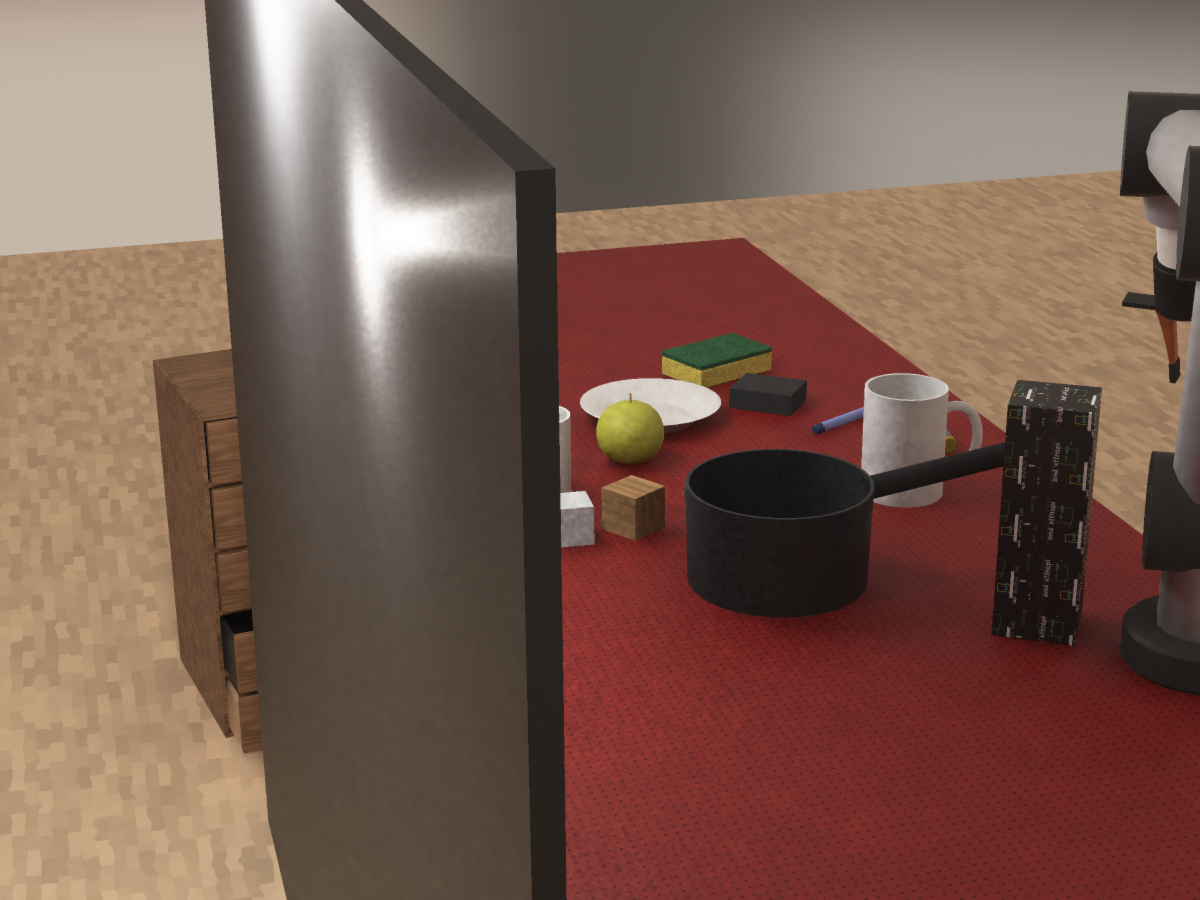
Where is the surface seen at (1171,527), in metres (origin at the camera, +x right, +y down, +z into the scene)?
(0.455, 0.062, 1.580)

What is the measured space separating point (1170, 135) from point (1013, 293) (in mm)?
4019

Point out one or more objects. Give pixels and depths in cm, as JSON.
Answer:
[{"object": "block", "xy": [576, 519], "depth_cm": 188.8}, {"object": "plate", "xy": [659, 393], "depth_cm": 227.2}]

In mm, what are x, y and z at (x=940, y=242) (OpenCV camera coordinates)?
(1068, -651, 6230)

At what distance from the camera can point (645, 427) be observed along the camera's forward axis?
2061mm

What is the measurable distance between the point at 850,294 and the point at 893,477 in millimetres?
3962

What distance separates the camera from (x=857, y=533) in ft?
5.750

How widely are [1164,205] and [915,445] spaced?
32.8 centimetres

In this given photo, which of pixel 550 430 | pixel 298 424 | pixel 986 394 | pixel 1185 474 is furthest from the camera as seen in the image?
pixel 986 394

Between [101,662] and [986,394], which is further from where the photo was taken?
[986,394]

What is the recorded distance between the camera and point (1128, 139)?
1.843 m

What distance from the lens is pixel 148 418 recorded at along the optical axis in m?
4.783

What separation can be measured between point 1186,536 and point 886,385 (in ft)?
1.608

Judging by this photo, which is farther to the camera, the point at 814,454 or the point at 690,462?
the point at 690,462

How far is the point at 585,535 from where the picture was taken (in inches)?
74.64

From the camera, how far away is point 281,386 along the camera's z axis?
7.116 feet

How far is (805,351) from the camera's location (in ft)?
8.024

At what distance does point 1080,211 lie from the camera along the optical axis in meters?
6.581
